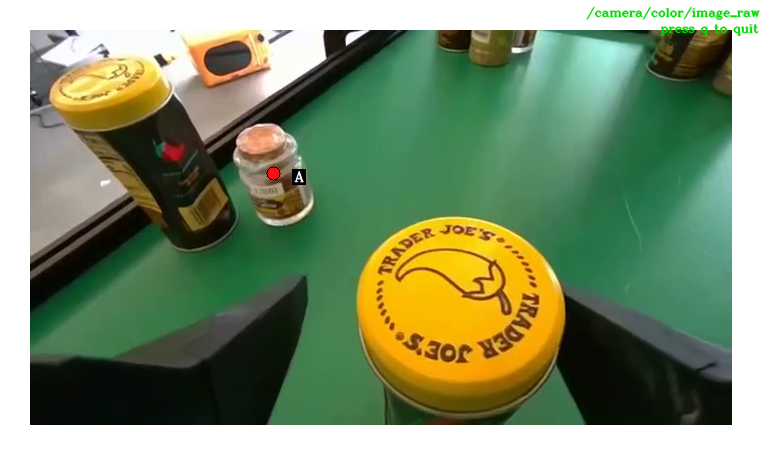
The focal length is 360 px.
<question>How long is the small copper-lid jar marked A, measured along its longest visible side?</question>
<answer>6.7 centimetres.</answer>
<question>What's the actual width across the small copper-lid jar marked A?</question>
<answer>3.8 centimetres.</answer>
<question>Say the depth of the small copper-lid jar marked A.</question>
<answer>21.5 centimetres.</answer>
